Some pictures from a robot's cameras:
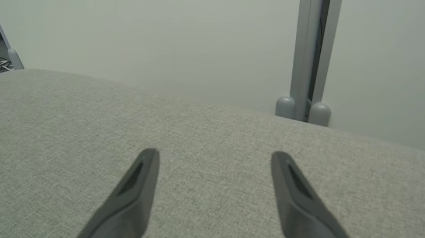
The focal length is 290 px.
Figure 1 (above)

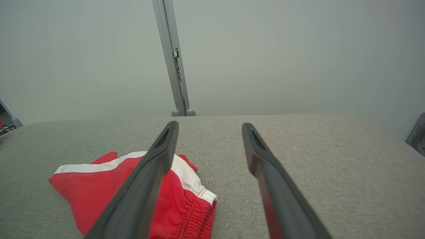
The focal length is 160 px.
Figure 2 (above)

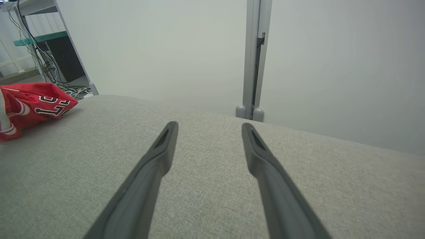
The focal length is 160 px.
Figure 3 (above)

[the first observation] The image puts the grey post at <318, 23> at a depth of 50.4 cm.
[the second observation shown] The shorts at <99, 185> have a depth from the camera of 21.1 cm.
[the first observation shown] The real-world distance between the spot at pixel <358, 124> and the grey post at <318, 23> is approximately 20.5 cm.
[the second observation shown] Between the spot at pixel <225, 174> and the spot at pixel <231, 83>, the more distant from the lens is the spot at pixel <231, 83>.
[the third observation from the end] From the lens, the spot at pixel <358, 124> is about 54.2 cm away.
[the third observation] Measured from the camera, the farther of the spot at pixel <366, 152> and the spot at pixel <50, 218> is the spot at pixel <366, 152>.
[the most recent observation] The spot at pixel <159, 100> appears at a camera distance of 83.3 cm.
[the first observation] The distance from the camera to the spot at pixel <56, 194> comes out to 21.9 cm.
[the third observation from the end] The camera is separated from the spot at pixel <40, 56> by 96.0 cm.
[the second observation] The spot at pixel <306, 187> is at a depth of 21.7 cm.
